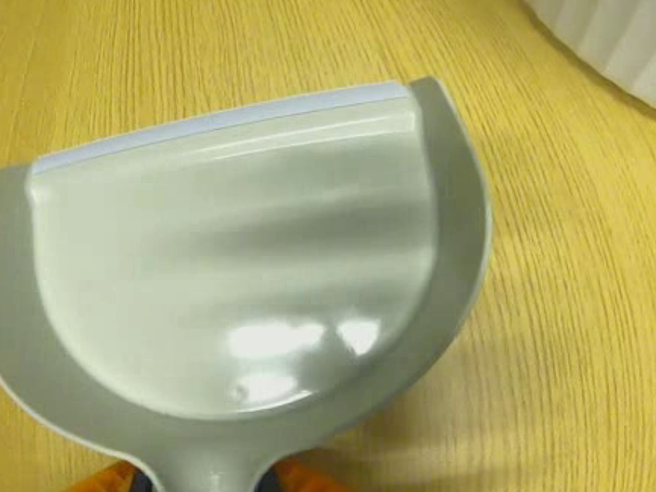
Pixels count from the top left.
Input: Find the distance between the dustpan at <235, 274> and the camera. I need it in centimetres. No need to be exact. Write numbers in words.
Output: Sixteen centimetres.
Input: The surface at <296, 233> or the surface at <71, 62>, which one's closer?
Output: The surface at <296, 233>.
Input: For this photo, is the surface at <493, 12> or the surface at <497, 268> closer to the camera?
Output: The surface at <497, 268>.
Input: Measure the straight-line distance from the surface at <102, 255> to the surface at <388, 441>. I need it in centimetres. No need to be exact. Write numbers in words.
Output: Thirteen centimetres.
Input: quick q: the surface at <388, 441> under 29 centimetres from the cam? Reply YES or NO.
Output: YES.
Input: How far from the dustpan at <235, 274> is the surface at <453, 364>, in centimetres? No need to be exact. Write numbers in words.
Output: Eight centimetres.
